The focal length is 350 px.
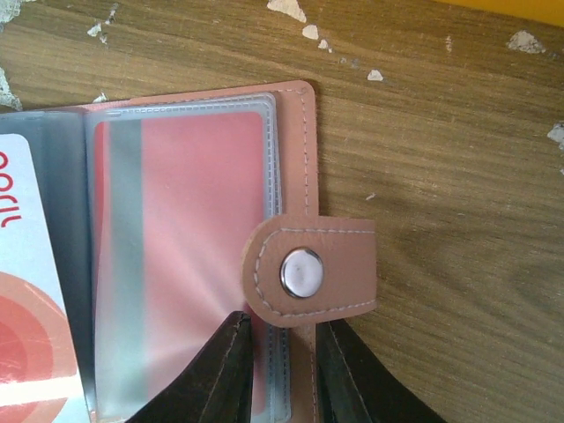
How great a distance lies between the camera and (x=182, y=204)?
10.0 centimetres

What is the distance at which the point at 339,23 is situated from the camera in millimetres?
100

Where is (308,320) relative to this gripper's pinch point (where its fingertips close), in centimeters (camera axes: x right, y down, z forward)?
(0.4, -1.2, -2.9)

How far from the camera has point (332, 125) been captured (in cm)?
10.0

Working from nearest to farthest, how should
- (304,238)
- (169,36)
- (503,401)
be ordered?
(304,238), (503,401), (169,36)

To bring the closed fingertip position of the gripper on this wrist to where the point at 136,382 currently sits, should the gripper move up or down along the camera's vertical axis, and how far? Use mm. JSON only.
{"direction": "down", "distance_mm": 18}

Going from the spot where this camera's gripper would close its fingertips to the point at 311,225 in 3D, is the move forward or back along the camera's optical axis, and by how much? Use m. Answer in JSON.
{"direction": "back", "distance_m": 0.028}

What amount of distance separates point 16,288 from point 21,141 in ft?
0.134

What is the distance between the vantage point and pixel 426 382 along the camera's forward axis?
0.309ft

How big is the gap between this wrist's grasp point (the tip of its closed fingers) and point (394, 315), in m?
0.031

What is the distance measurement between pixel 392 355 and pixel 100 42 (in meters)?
0.137

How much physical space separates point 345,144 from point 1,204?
95mm

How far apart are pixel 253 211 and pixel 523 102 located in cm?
7.7

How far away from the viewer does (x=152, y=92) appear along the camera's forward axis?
11.2 centimetres

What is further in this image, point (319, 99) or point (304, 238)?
point (319, 99)

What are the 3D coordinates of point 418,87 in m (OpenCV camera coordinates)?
(0.037, -0.035, 0.095)

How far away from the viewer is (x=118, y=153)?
4.10 inches

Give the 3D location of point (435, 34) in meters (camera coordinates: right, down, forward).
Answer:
(0.042, -0.049, 0.094)

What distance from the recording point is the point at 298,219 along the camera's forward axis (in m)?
0.066

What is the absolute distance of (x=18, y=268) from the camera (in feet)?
0.308

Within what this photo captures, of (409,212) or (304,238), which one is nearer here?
(304,238)

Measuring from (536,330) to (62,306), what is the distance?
0.130 m

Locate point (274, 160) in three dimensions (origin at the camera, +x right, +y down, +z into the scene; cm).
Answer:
(-0.2, -1.5, 9.7)

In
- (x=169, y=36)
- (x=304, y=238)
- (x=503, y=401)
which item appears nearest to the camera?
(x=304, y=238)

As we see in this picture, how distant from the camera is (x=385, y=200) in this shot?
97mm

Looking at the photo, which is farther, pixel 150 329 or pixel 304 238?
pixel 150 329
